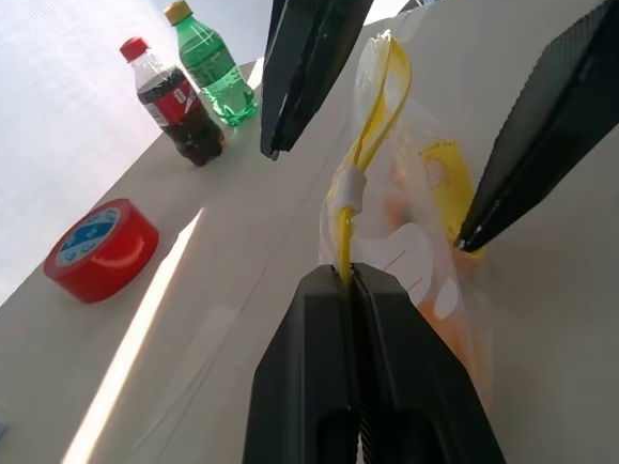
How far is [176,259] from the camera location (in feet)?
1.38

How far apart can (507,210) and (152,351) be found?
30.7 centimetres

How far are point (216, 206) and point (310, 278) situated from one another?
0.39m

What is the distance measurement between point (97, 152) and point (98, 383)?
619 mm

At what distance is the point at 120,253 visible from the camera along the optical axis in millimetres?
425

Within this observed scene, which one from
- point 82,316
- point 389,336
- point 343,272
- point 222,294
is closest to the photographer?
point 389,336

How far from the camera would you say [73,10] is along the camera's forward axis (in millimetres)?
747

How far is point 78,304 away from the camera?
457 mm

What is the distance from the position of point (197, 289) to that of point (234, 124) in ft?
1.02

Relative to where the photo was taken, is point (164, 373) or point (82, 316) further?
point (82, 316)

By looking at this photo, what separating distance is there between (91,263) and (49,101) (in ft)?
1.62

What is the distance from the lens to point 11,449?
33.0cm

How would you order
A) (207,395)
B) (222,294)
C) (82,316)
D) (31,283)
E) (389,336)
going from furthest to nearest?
(31,283), (82,316), (222,294), (207,395), (389,336)

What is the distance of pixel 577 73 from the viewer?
7.8 centimetres

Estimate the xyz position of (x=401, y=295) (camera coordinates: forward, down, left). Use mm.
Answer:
(79, 12, -17)

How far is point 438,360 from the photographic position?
0.06 meters

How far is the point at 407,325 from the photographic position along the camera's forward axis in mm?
70

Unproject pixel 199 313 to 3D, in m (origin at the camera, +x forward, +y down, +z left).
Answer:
(0.335, 0.066, 0.088)

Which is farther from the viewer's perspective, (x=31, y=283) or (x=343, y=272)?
(x=31, y=283)

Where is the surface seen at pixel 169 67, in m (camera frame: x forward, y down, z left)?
(0.485, -0.189, 0.160)

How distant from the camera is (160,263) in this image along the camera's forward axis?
43.0cm

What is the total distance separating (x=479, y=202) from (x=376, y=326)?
1.92 inches
